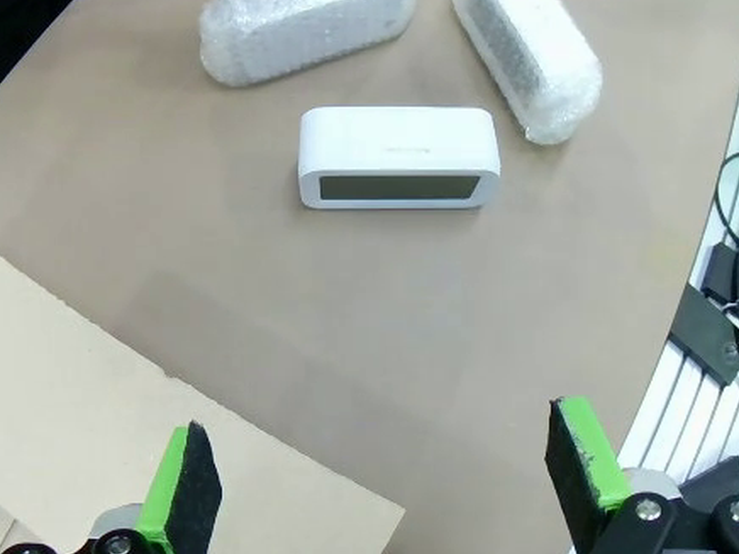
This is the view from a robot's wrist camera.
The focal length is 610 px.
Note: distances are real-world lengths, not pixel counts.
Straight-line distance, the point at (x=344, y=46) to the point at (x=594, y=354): twelve inches.
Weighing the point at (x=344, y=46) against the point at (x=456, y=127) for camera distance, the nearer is the point at (x=456, y=127).
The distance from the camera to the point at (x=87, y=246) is seventeen inches.
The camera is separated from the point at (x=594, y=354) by seventeen inches.
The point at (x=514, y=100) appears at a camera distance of eighteen inches.
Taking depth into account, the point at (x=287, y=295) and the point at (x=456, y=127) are seven inches apart.
